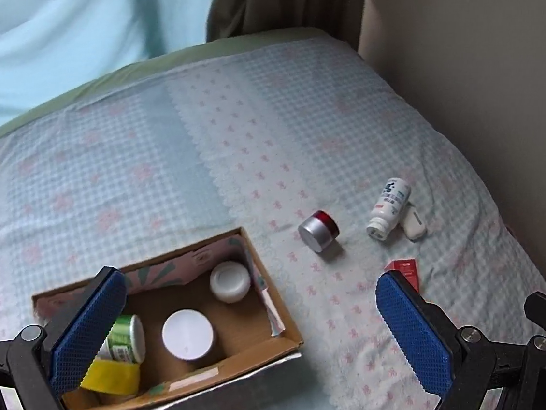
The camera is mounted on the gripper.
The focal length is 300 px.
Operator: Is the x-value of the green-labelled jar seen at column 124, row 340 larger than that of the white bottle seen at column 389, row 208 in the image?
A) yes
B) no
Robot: B
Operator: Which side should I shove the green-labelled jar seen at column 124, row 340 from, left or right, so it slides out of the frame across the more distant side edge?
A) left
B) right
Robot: A
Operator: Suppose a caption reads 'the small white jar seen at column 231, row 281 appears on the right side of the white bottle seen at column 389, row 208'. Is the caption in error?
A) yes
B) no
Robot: A
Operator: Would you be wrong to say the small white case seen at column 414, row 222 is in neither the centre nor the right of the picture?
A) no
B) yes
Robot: B
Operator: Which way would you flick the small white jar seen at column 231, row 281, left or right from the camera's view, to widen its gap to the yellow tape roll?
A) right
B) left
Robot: A
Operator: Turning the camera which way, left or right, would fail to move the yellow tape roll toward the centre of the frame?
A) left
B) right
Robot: B
